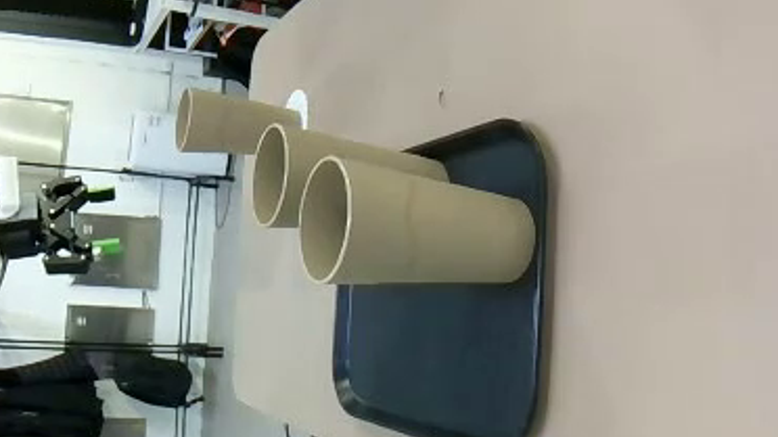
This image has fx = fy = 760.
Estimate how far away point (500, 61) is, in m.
0.59
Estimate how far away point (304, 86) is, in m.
0.98
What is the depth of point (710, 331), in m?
0.39
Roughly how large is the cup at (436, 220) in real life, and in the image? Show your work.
True size ≈ 17.1 cm
Edges: (300, 220), (532, 220)
Size in the image = 532 − 300 = 232 px
